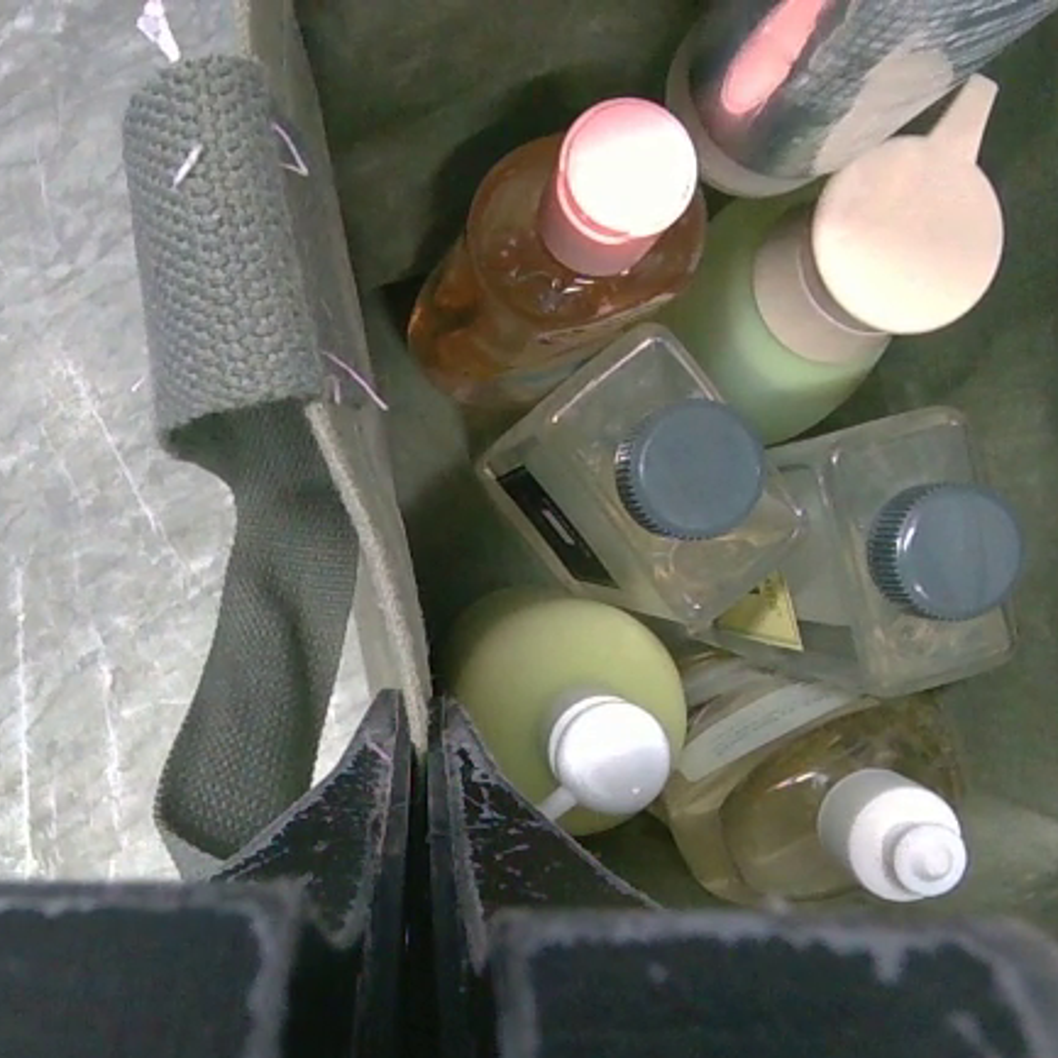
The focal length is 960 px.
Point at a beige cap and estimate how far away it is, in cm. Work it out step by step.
Pixel: (900, 245)
Edge pixels: (852, 165), (960, 316)
Size in the image = √((960 − 852)² + (316 − 165)²) = 186 px
Actual size ≈ 4.5 cm
Depth = focal length × actual size / size in the image = 960 × 4.5 / 186 = 23.2 cm
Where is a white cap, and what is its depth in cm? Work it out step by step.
Pixel: (888, 829)
Edge pixels: (855, 877), (938, 794)
Size in the image = √((938 − 855)² + (877 − 794)²) = 117 px
Actual size ≈ 2.9 cm
Depth = focal length × actual size / size in the image = 960 × 2.9 / 117 = 23.8 cm
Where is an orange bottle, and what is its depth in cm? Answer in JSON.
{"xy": [585, 233], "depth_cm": 21.2}
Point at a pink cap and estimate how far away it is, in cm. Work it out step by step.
Pixel: (626, 157)
Edge pixels: (576, 271), (658, 108)
Size in the image = √((658 − 576)² + (271 − 108)²) = 182 px
Actual size ≈ 3.9 cm
Depth = focal length × actual size / size in the image = 960 × 3.9 / 182 = 20.6 cm
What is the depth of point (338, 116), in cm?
23.2
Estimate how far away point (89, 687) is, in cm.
40.8
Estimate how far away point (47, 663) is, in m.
0.406
